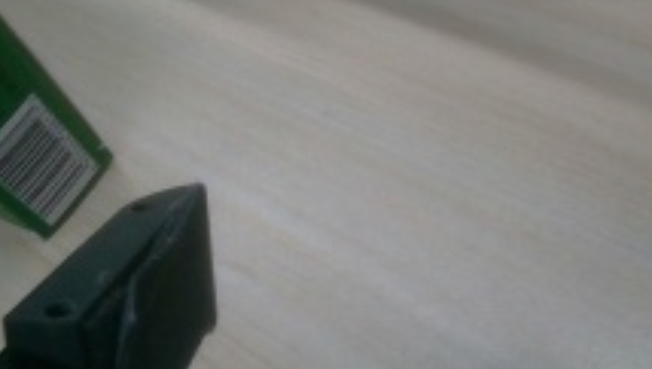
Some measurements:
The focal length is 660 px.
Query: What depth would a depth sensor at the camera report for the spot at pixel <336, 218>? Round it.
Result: About 16 centimeters
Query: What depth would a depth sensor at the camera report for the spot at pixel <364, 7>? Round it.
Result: About 20 centimeters
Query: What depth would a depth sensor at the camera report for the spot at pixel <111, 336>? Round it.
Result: About 7 centimeters
